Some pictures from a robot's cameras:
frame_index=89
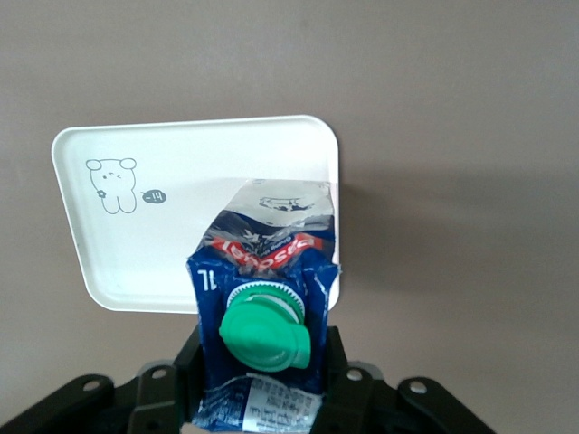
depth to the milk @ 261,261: 13 centimetres.
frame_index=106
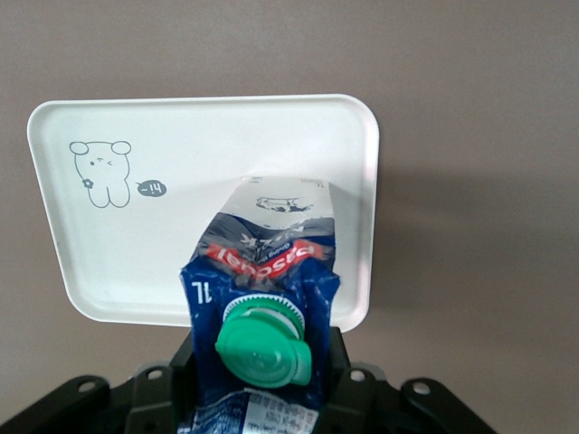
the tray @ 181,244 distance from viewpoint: 34 centimetres.
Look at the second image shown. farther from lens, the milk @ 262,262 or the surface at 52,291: The surface at 52,291.
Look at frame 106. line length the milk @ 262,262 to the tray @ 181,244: 23 centimetres.
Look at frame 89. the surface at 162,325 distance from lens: 44 centimetres.
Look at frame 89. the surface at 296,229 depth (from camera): 14 centimetres.
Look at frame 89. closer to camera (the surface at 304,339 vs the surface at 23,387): The surface at 304,339.
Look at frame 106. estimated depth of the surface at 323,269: 12 centimetres.
